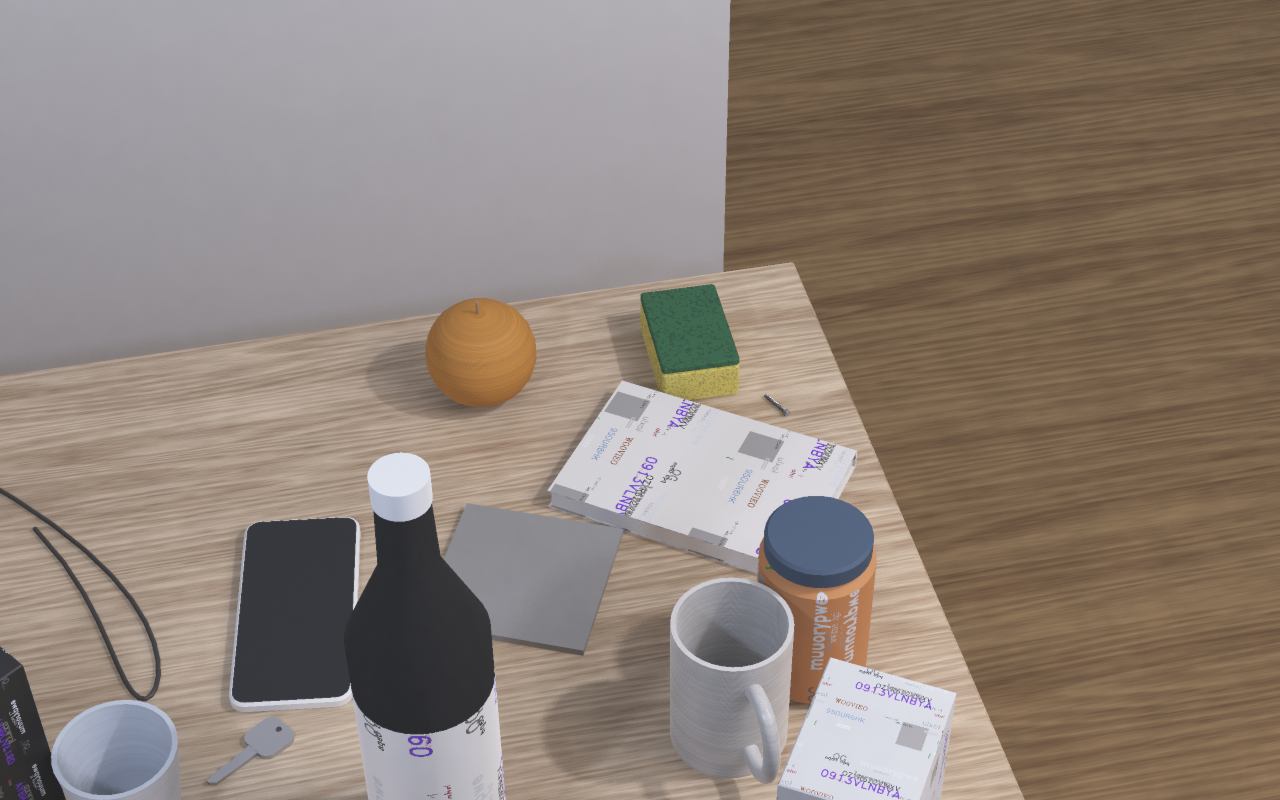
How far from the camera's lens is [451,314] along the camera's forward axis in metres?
1.450

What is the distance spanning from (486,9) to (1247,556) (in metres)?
1.054

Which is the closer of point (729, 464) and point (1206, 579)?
point (729, 464)

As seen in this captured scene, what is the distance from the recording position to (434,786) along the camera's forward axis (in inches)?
43.64

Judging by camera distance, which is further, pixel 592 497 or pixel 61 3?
pixel 61 3

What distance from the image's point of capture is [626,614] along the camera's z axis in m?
1.337

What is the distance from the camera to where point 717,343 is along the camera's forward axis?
1.476 meters

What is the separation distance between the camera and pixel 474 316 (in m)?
1.442

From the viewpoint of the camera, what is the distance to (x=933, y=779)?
1.076 meters

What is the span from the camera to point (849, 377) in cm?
243.1

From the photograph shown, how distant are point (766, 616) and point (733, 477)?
0.616 ft

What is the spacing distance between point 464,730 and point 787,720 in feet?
0.788

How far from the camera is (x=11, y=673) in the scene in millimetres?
1098

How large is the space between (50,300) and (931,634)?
0.856 metres

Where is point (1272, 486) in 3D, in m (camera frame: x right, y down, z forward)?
(0.694, 0.095, 2.296)

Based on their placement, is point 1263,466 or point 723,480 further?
point 1263,466

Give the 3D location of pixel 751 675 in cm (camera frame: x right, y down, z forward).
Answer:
(6.3, 15.5, 117.9)
